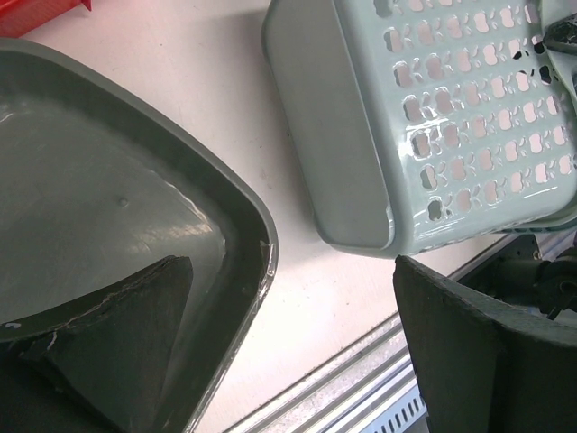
how far forward must the claw go to be level with the grey tray at 109,191
11.3 centimetres
Give me the side offset to the grey tray at 109,191, measured from the fingertips.
14.5 centimetres left
Does the red tray at 21,15 appear on the left or right relative to the tool tip?
left
How far in front of the end effector tip, along its axis, is the red tray at 21,15?
17.2 centimetres
